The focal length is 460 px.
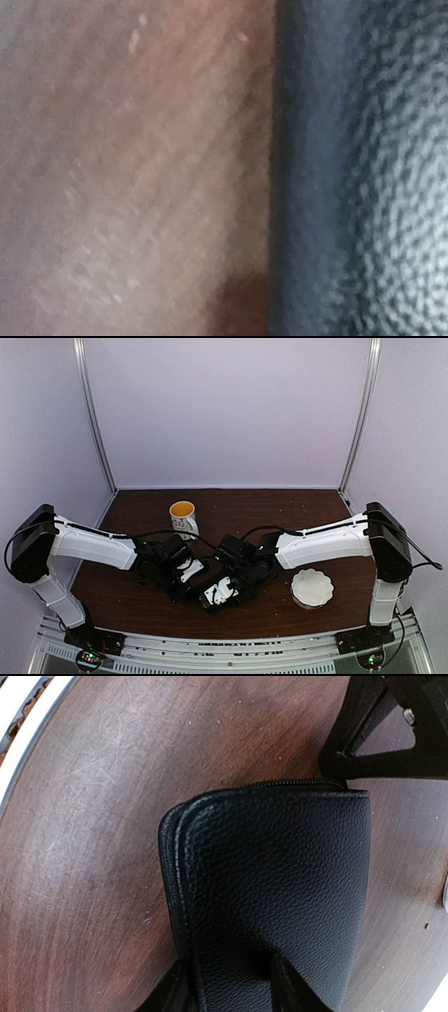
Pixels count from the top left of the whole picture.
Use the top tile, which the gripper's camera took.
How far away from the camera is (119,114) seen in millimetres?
92

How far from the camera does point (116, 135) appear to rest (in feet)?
0.302

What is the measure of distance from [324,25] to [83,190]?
0.059 metres

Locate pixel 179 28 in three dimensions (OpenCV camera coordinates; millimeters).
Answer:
(-9, -28, 90)

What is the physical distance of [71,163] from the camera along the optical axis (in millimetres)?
93

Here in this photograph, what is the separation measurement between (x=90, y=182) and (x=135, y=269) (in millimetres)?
20

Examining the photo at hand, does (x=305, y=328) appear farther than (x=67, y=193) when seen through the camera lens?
No

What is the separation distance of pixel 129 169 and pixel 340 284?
0.049m

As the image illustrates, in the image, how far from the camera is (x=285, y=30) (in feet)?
0.225

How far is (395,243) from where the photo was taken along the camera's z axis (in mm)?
60

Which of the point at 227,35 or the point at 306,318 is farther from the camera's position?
the point at 227,35

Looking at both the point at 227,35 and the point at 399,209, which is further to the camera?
the point at 227,35

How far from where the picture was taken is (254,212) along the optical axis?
0.296ft

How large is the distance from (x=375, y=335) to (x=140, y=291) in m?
0.051

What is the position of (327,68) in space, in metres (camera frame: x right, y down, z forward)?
(0.014, -0.014, 0.061)

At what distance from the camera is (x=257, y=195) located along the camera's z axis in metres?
0.090

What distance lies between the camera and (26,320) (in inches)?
3.80

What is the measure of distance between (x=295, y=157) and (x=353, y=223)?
0.042ft

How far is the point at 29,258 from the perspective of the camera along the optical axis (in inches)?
3.76

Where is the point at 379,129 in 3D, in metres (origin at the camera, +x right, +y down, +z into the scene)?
(0.021, -0.005, 0.059)
